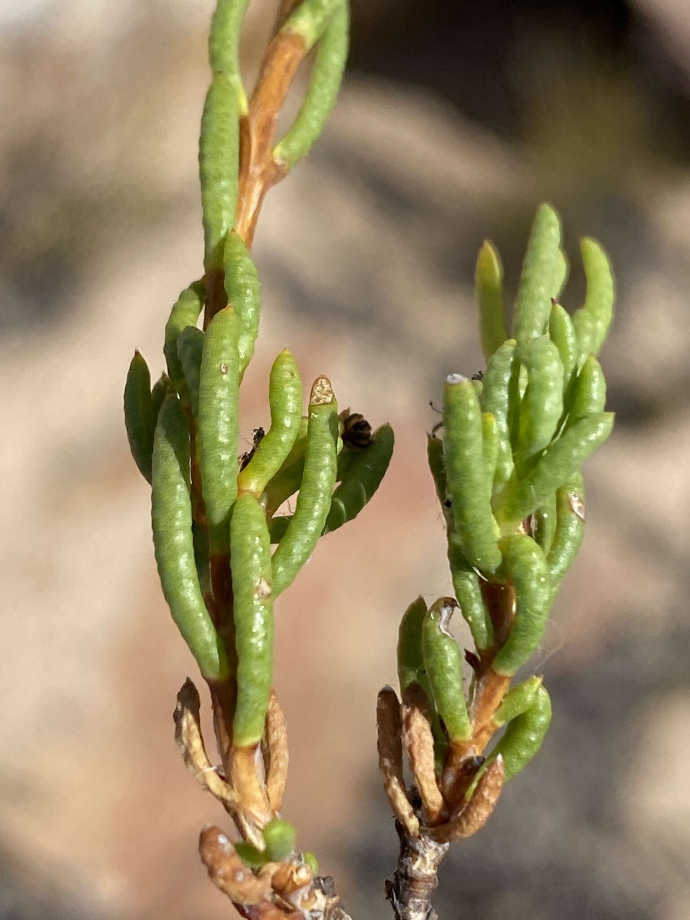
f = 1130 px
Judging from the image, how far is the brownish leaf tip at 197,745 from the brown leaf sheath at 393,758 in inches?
Approx. 0.4 inches
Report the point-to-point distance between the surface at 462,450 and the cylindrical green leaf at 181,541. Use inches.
Approx. 0.5 inches
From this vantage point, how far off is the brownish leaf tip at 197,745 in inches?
Approx. 1.8 inches
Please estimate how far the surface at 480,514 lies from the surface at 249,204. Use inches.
Approx. 0.7 inches
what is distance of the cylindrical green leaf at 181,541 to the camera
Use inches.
Approx. 1.8 inches
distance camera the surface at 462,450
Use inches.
Approx. 1.7 inches
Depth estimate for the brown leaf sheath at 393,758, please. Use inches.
Approx. 2.0 inches
